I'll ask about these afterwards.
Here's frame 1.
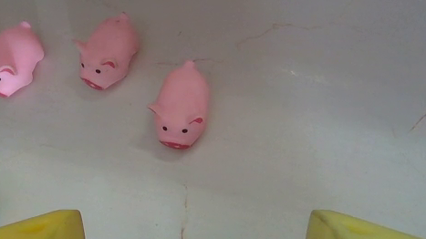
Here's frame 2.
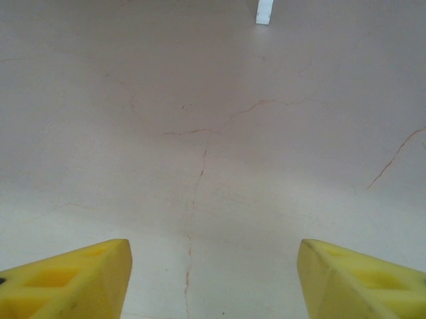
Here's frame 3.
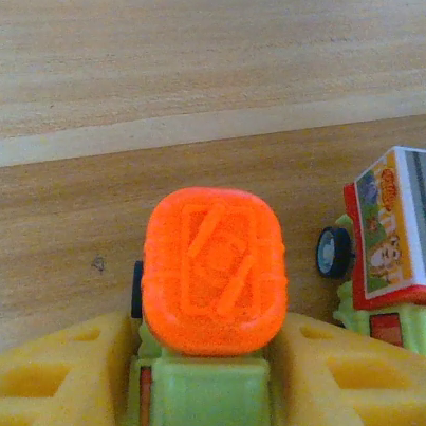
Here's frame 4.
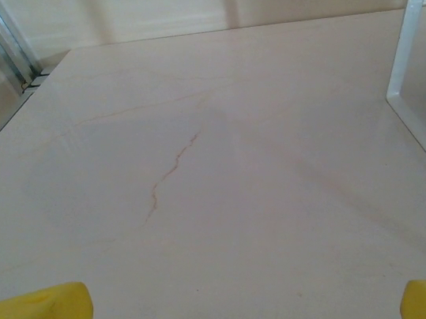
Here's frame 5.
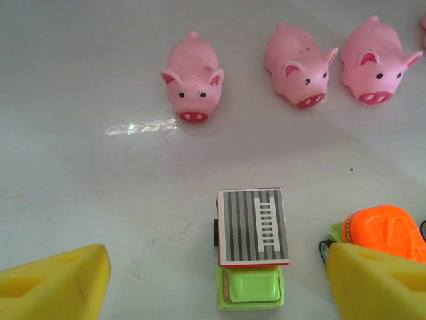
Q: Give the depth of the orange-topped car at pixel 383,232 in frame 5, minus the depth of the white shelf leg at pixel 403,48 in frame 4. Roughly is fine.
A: -135mm
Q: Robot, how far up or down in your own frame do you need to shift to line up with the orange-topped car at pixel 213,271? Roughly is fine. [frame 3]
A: 30mm up
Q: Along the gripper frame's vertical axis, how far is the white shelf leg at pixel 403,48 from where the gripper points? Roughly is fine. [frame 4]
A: 62mm up
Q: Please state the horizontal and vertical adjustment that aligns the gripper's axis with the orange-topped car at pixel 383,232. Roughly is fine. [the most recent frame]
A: 63mm to the right, 4mm up
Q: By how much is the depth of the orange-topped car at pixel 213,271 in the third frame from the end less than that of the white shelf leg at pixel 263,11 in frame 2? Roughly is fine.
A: 154mm
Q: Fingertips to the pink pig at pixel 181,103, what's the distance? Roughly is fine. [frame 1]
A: approximately 110mm
